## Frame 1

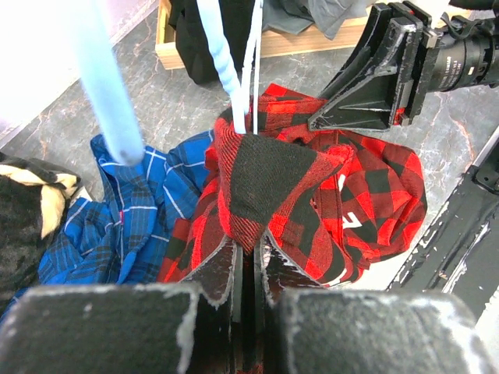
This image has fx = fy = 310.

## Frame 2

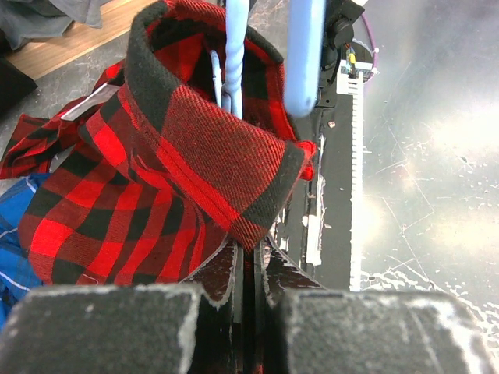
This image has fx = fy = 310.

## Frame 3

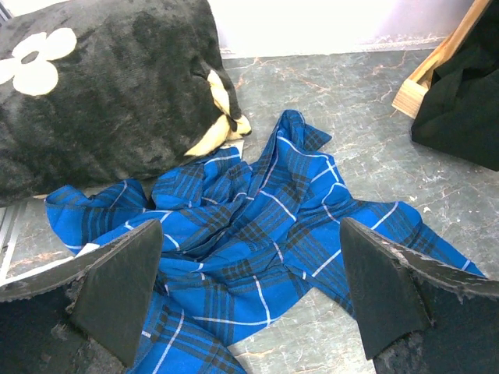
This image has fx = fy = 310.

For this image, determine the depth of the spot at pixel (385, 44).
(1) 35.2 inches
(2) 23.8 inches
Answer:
(2) 23.8 inches
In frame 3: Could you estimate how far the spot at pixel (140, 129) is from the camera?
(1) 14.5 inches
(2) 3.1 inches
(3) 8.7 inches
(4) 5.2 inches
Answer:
(1) 14.5 inches
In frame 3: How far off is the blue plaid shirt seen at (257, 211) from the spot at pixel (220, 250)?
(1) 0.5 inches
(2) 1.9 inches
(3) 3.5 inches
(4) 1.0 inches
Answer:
(3) 3.5 inches
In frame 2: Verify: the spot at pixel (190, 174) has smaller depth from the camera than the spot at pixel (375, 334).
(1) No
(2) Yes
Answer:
(1) No
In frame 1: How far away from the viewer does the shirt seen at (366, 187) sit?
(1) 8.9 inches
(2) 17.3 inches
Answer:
(2) 17.3 inches
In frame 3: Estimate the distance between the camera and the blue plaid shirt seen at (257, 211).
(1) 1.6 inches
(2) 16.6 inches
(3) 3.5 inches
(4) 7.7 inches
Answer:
(2) 16.6 inches
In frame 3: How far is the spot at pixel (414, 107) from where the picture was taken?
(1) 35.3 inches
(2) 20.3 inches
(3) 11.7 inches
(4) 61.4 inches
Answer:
(2) 20.3 inches
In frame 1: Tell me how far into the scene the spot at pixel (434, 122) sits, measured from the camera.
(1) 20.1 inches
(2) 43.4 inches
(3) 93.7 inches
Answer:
(1) 20.1 inches
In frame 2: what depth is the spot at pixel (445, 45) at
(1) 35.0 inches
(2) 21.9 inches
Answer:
(2) 21.9 inches
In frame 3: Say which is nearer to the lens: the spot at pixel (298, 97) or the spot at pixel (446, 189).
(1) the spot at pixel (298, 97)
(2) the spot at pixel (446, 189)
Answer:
(2) the spot at pixel (446, 189)
